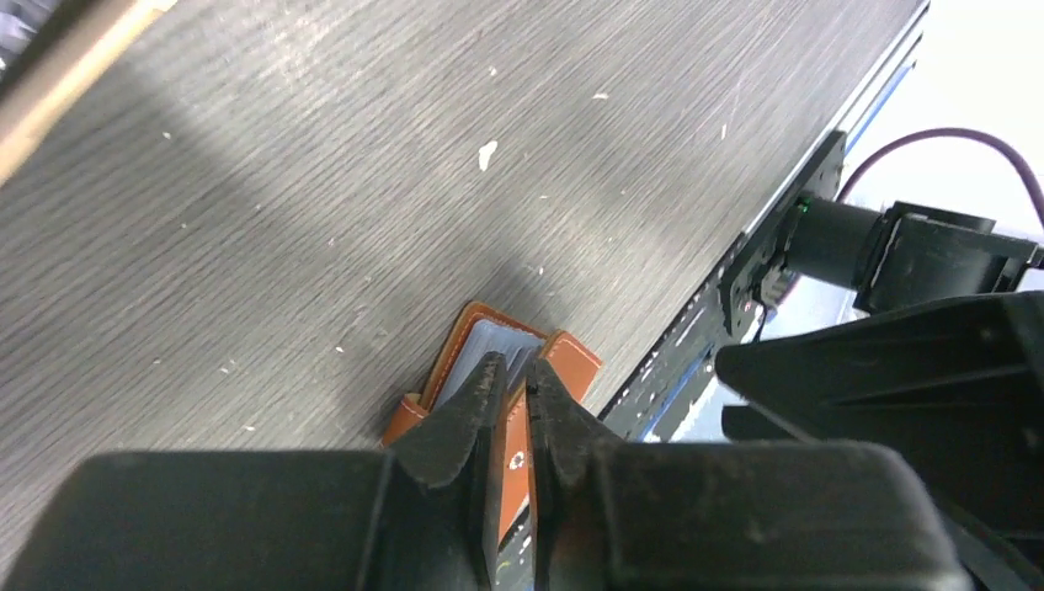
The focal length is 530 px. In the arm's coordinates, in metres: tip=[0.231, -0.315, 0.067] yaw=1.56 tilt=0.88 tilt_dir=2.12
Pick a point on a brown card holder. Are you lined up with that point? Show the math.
Brown card holder: at (574, 362)
Going straight down, the gripper lands at: (403, 303)
Offset right in the image ≈ 0.054 m
Offset up in the image ≈ -0.033 m
Image right, in the arm's axes = (cos(yaw), sin(yaw)) = (cos(1.56), sin(1.56)) = (0.011, 1.000)
Image up, in the arm's axes = (-sin(yaw), cos(yaw)) = (-1.000, 0.011)
Move = offset right × image right + offset up × image up = 0.054 × (0.011, 1.000) + (-0.033) × (-1.000, 0.011) = (0.034, 0.054) m
Goal = tip + move = (0.231, -0.315) + (0.034, 0.054) = (0.265, -0.261) m
Length of the move = √(0.034² + 0.054²) = 0.064 m
Lined up (within 0.02 m)? 0.064 ≥ 0.02, so no
